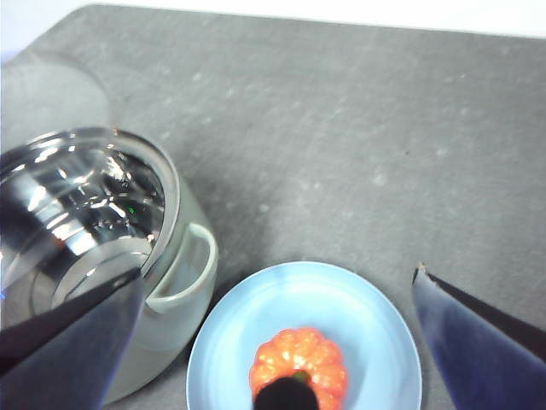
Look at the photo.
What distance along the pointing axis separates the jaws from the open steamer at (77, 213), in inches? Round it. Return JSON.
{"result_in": 11}
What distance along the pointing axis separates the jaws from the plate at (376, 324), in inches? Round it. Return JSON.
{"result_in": 7}
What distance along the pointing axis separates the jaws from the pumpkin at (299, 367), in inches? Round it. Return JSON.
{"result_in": 5}
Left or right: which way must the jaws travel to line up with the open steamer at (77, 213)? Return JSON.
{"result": "left"}
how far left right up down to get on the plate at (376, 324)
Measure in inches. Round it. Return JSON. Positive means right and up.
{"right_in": 4, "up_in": -6}
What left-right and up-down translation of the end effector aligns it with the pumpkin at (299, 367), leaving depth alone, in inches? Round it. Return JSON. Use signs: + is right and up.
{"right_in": 1, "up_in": -6}
